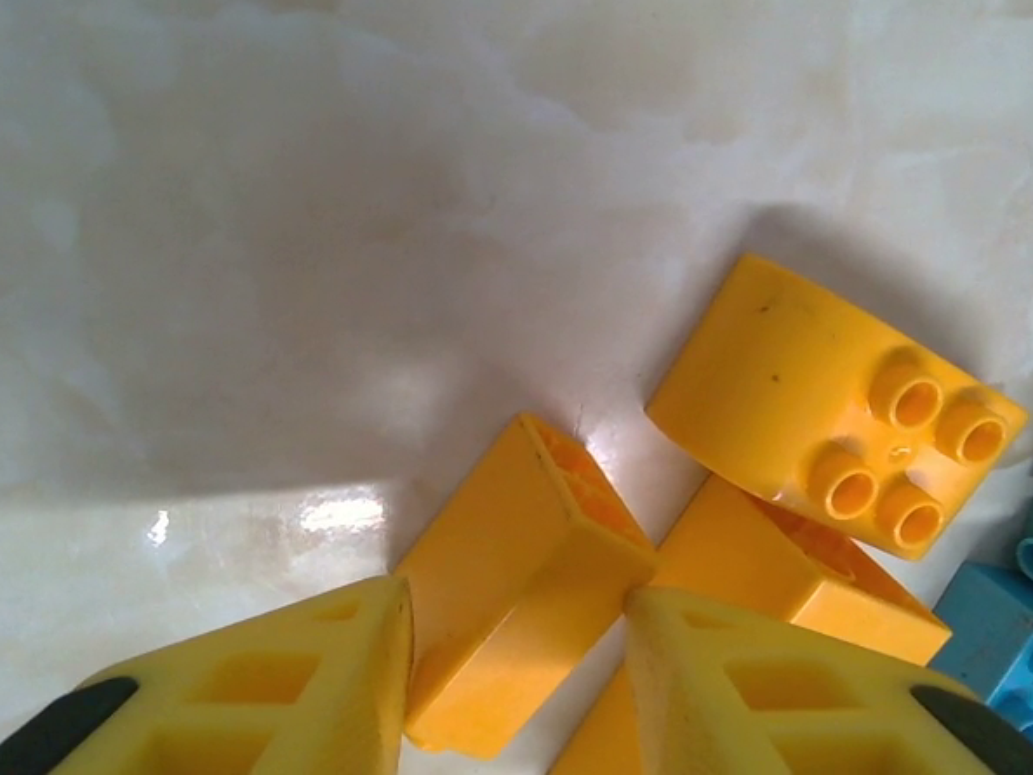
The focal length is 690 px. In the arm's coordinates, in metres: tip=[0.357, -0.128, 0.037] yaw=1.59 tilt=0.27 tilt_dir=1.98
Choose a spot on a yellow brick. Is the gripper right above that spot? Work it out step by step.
Yellow brick: at (526, 541)
Where the gripper would land: (523, 613)
Error right in the image ≈ 0.000 m
Error up in the image ≈ 0.012 m
Image right, in the arm's axes = (cos(yaw), sin(yaw)) = (cos(1.59), sin(1.59)) = (-0.019, 1.000)
Image up, in the arm's axes = (-sin(yaw), cos(yaw)) = (-1.000, -0.019)
Move = error right * image right + error up * image up = 0.000 * (-0.019, 1.000) + 0.012 * (-1.000, -0.019) = (-0.012, 0.000) m
Target = tip + move = (0.357, -0.128) + (-0.012, 0.000) = (0.345, -0.128) m
Distance to move = sqrt((-0.012)^2 + 0.000^2) = 0.012 m
Lined up (within 0.02 m)? 0.012 < 0.02, so yes
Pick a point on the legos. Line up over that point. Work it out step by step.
Legos: at (825, 412)
Where the gripper would land: (523, 613)
Error right in the image ≈ 0.047 m
Error up in the image ≈ 0.023 m
Image right, in the arm's axes = (cos(yaw), sin(yaw)) = (cos(1.59), sin(1.59)) = (-0.019, 1.000)
Image up, in the arm's axes = (-sin(yaw), cos(yaw)) = (-1.000, -0.019)
Move = error right * image right + error up * image up = 0.047 * (-0.019, 1.000) + 0.023 * (-1.000, -0.019) = (-0.024, 0.047) m
Target = tip + move = (0.357, -0.128) + (-0.024, 0.047) = (0.333, -0.081) m
Distance to move = sqrt((-0.024)^2 + 0.047^2) = 0.053 m
Lined up already (within 0.02 m)? 0.053 >= 0.02, so no
